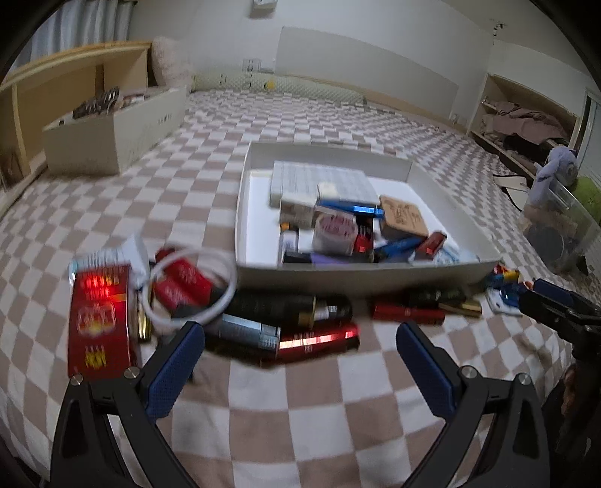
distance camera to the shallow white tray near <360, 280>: 17.9 centimeters.
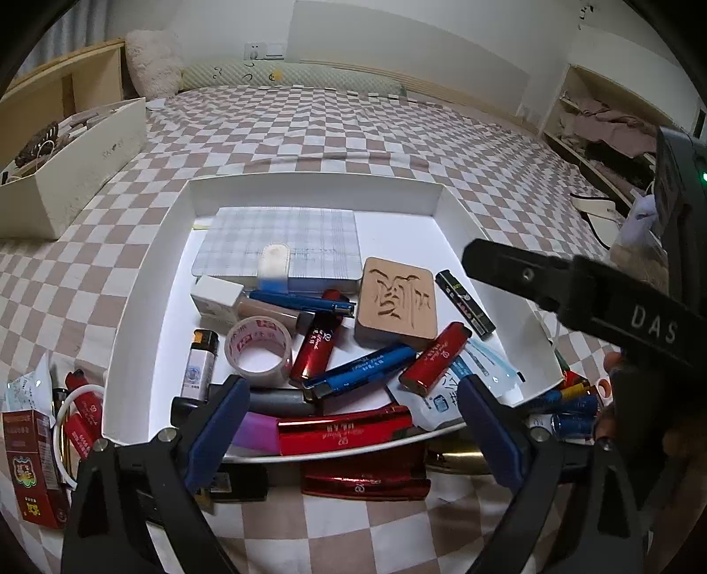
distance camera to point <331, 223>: 26.0 centimeters.
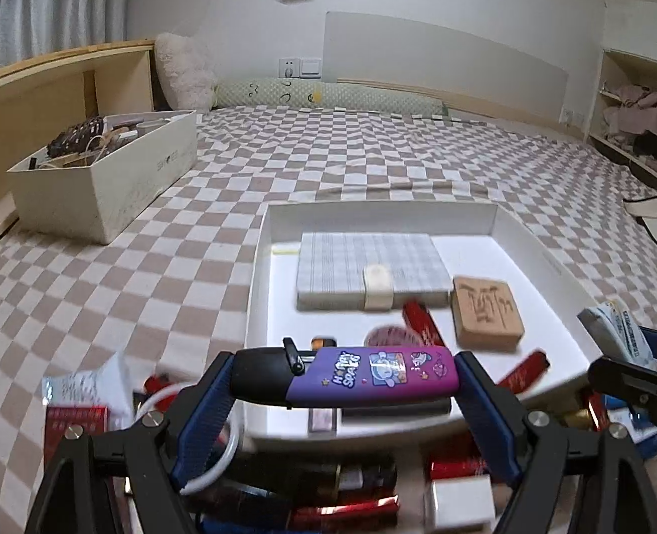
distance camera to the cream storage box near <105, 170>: 30.6 centimeters.
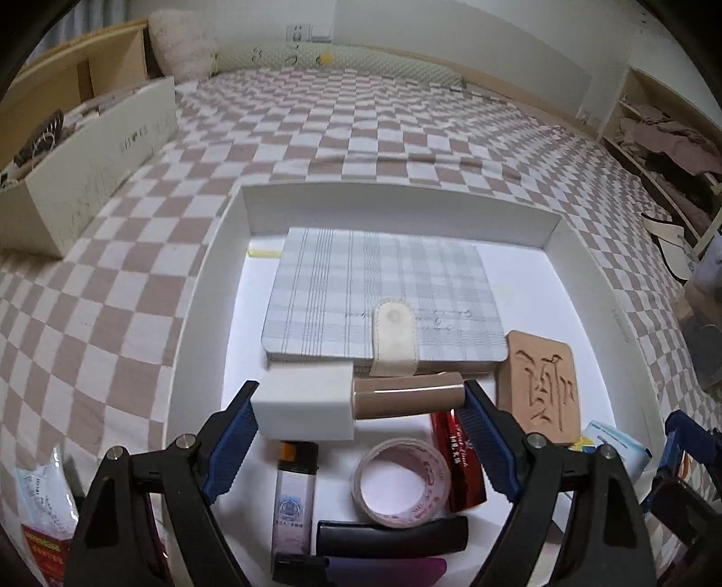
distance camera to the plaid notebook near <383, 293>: 17.0 centimeters.
